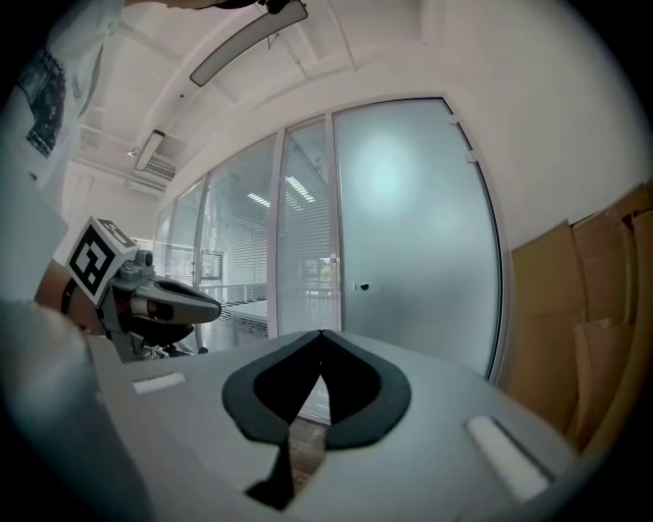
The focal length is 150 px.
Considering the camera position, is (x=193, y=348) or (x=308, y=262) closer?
(x=308, y=262)

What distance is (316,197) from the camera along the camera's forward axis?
88.2cm

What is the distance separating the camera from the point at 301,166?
0.946 meters

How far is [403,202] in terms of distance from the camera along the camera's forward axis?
0.721 metres

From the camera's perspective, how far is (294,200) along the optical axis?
36.85 inches

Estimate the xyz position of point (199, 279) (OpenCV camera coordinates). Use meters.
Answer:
(-1.263, 0.235, 1.280)

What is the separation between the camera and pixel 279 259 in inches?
36.80

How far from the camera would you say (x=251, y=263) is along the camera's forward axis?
102.2cm

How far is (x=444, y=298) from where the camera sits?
613 mm

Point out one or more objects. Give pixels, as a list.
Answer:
- frosted glass door [418,224]

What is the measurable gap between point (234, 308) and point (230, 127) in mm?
2100

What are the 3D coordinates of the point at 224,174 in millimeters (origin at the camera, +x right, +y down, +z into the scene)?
(-1005, -817, 1270)

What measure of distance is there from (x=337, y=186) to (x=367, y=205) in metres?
0.216

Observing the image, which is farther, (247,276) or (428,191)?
(247,276)

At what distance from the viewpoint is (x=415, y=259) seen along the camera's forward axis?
2.229 ft

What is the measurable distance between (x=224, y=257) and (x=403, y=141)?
1.528 meters

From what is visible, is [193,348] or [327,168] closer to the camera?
[327,168]

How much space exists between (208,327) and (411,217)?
1872 mm
